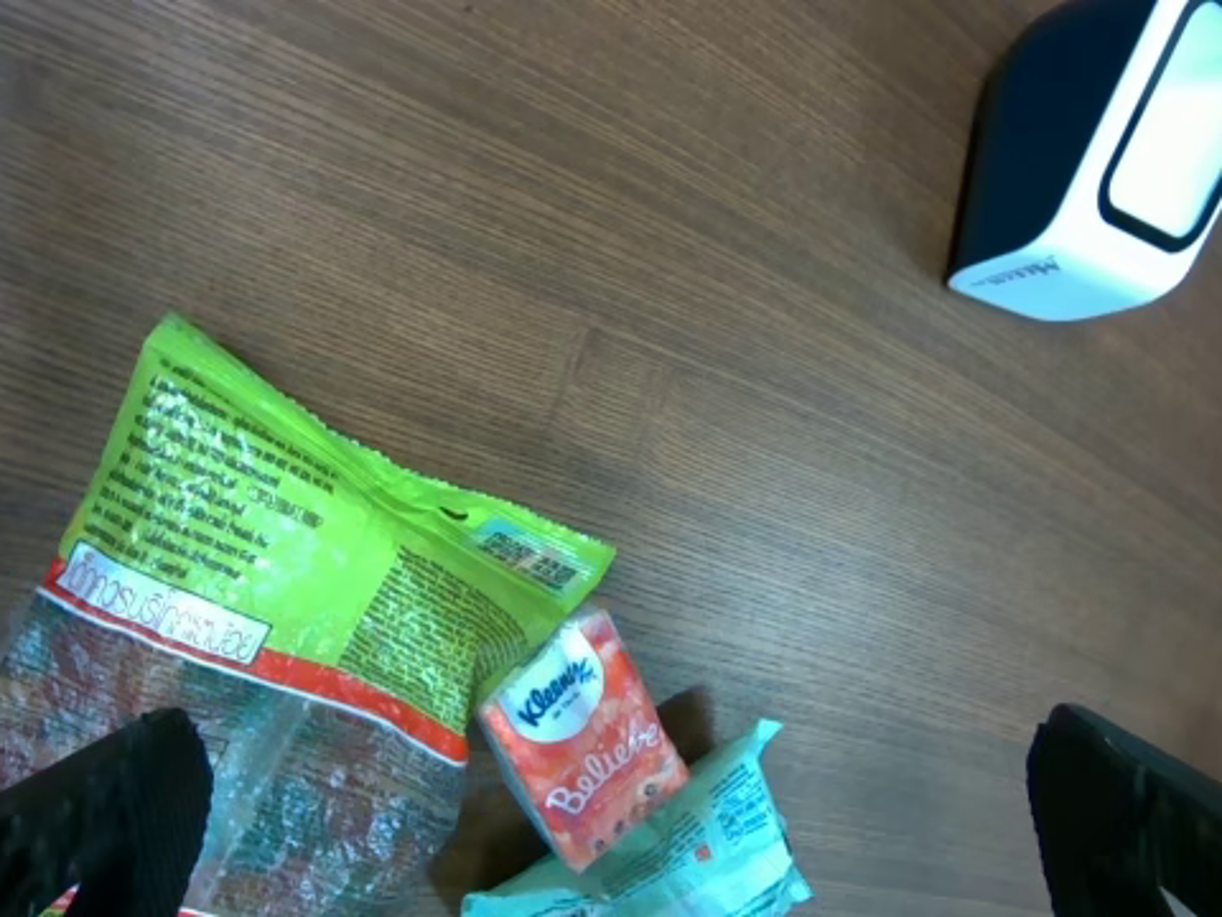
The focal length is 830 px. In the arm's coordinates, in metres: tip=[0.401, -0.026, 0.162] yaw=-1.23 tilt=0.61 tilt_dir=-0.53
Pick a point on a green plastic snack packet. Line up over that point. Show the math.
Green plastic snack packet: pixel (301, 594)
Spot straight below the gripper: (376, 551)
Gap right in the picture ≈ -0.019 m
Gap up in the picture ≈ -0.010 m
Picture right, in the arm's axes = (cos(yaw), sin(yaw)) = (cos(-1.23), sin(-1.23)) = (0.334, -0.942)
Picture up, in the arm's axes = (-sin(yaw), cos(yaw)) = (0.942, 0.334)
Move = gap right × picture right + gap up × picture up = -0.019 × (0.334, -0.942) + (-0.010) × (0.942, 0.334) = (-0.016, 0.015) m
New position = tip + move = (0.401, -0.026) + (-0.016, 0.015) = (0.385, -0.011) m
Distance to move = √((-0.016)² + 0.015²) = 0.022 m
Already lined up (within 0.02 m)? 0.022 ≥ 0.02, so no
